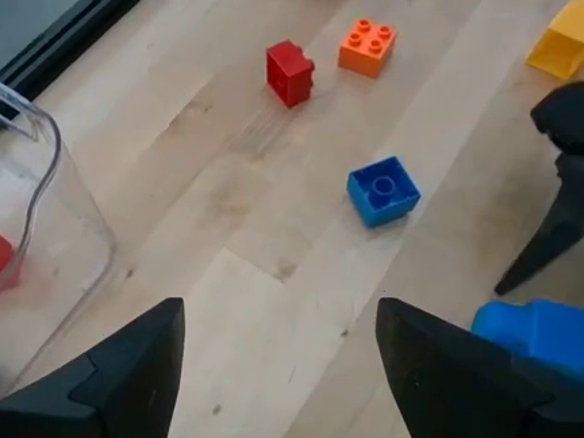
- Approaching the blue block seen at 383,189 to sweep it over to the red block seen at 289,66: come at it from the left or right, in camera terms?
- Right.
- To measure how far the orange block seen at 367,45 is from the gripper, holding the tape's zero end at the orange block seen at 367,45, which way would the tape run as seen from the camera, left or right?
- Left.
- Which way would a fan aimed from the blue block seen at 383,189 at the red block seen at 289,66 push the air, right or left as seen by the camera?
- Left.
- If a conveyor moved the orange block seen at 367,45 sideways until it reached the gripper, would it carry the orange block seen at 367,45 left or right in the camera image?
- Left.
